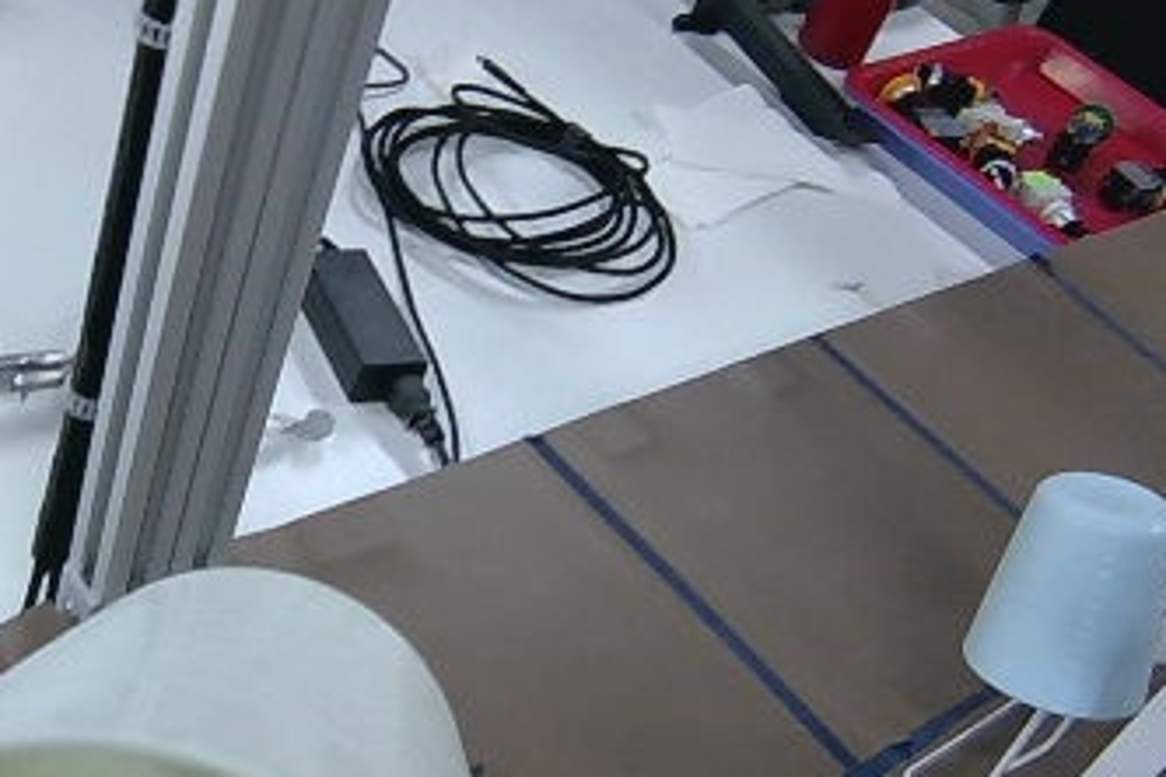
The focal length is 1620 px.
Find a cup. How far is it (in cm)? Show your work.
Position in the image: (1066, 628)
Edge pixels: (1039, 709), (1130, 482)
Apparent size = √((1130 - 1039)² + (709 - 482)²) = 245 px
True size ≈ 10.2 cm
Depth = focal length × true size / apparent size = 1620 × 10.2 / 245 = 67.4 cm
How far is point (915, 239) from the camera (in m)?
1.26
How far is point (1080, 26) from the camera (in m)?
2.19
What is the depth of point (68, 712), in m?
0.15
